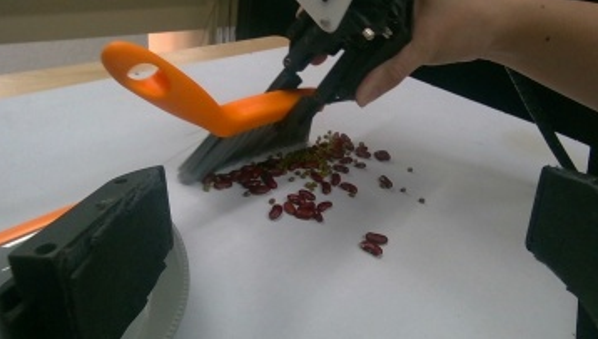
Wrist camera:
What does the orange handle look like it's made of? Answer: Smooth plastic
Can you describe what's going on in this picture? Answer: A gripper with a person's hand beside it holds an orange-handled brush against a scattered pile of dark red beans and small greenish bits on a white surface, with another gripper's jaws in the foreground.
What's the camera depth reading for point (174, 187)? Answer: 290 millimeters
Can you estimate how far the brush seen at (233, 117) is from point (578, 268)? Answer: 216 millimeters
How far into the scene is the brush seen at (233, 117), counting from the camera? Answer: 255 millimeters
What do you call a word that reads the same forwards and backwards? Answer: It's called a palindrome, like the word "level".
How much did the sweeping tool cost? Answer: The photo gives no sign of its price, so I can't tell.
